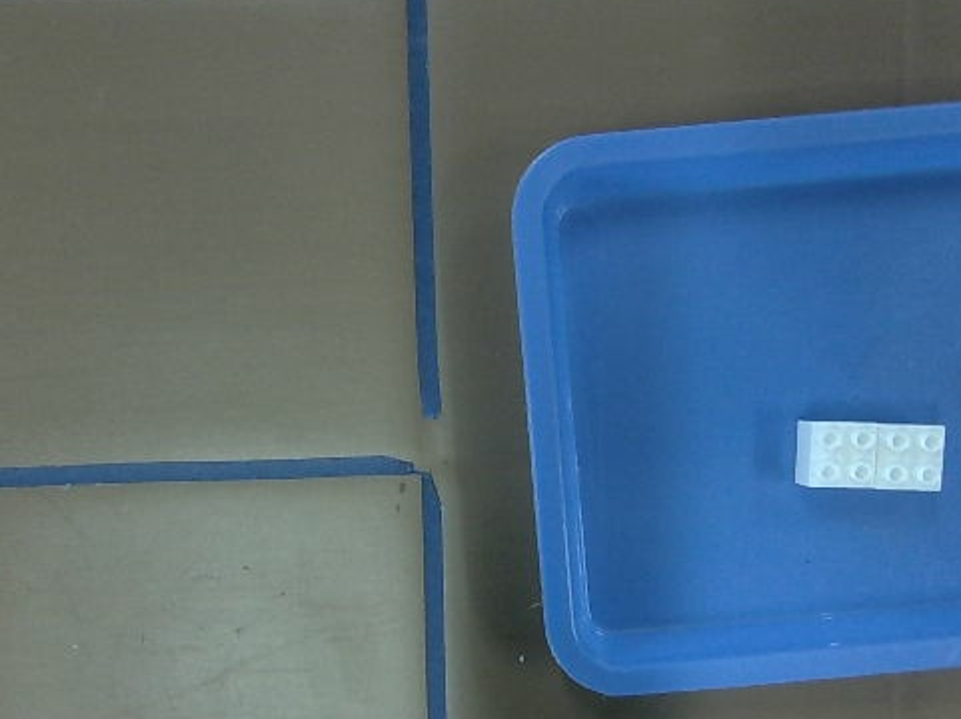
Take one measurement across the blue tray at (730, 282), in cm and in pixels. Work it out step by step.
True size ~ 26.4 cm
Edges: (796, 119), (841, 676)
Apparent size = sqrt((841 - 796)**2 + (676 - 119)**2) = 559 px
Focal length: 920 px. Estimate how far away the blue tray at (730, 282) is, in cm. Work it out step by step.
Depth = focal length * true size / apparent size = 920 * 26.4 / 559 = 43.4 cm
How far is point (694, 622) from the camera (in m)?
0.48
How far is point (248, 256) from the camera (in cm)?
46.5
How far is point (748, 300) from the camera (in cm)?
46.3
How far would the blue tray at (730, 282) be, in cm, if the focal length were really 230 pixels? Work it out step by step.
Depth = focal length * true size / apparent size = 230 * 26.4 / 559 = 10.9 cm
